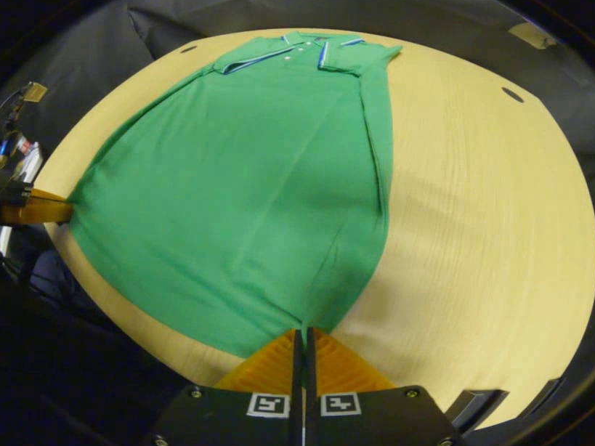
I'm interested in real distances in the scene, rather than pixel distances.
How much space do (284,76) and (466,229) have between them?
302 millimetres

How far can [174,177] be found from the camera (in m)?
0.205

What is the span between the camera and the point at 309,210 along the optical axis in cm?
17.1

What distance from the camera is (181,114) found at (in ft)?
0.832

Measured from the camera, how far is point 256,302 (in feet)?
0.485

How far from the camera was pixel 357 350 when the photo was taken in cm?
12.6

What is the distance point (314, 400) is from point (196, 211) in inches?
6.90

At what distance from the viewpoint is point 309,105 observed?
0.741 feet

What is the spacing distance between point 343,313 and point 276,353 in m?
0.054

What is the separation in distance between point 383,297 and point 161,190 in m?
0.221

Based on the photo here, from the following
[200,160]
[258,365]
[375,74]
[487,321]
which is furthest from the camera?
[375,74]

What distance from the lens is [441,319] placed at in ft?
0.409

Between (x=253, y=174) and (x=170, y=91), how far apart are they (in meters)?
0.290

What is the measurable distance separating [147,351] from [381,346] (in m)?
0.192

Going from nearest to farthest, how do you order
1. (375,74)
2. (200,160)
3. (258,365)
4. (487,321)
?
(258,365), (487,321), (200,160), (375,74)

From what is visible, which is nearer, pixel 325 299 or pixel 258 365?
pixel 258 365

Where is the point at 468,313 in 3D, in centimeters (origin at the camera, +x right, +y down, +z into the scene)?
(12.3, 7.2, 12.2)

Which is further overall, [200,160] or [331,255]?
[200,160]

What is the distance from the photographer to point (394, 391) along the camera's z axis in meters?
0.059

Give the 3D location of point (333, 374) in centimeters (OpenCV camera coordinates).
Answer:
(1.6, 7.8, 8.5)

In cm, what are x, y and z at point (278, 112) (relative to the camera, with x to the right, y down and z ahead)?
(-2.1, -13.6, 22.6)

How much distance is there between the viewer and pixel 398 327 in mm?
128
